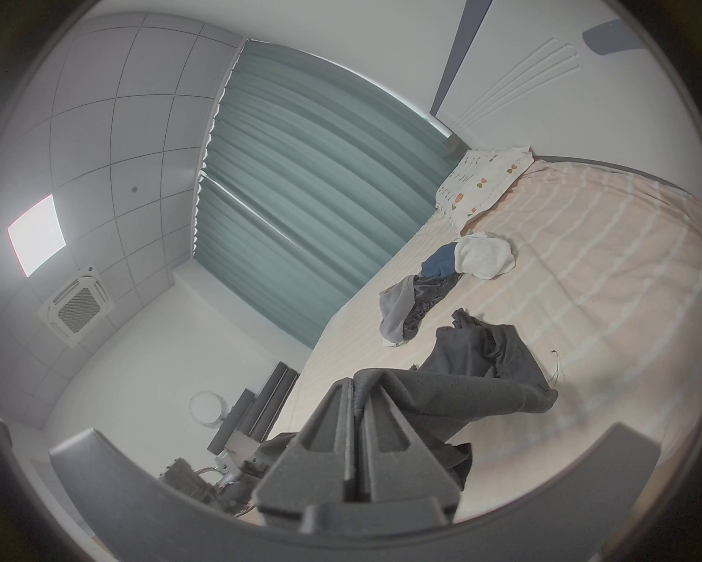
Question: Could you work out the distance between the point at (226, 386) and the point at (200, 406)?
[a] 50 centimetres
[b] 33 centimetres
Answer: [a]

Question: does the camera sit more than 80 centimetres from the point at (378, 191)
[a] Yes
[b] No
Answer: [a]

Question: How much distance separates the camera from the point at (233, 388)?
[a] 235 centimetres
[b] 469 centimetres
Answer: [a]

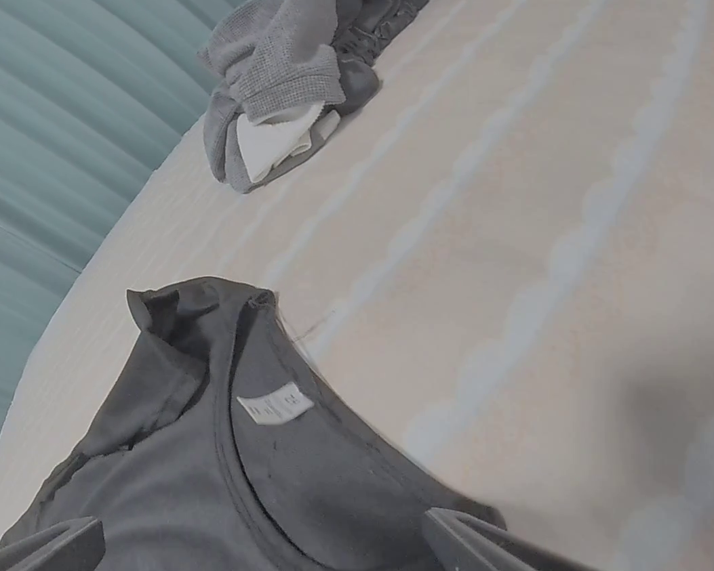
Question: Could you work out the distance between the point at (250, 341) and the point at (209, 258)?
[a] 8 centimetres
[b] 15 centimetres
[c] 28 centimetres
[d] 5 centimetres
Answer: [b]

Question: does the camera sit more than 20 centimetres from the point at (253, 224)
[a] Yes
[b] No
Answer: [a]

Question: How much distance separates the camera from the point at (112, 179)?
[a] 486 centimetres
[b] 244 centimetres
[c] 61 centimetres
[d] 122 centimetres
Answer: [d]

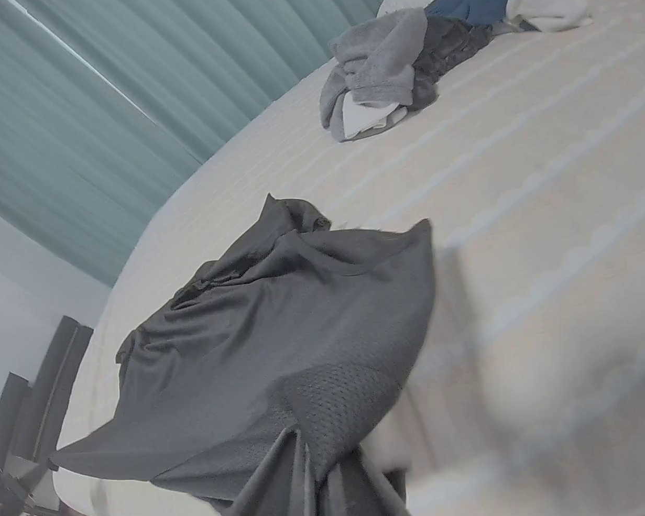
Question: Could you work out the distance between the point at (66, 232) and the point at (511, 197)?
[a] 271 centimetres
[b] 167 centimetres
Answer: [a]

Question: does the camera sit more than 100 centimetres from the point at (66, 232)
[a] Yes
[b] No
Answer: [a]

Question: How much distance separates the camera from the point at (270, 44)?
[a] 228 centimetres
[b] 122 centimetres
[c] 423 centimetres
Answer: [b]

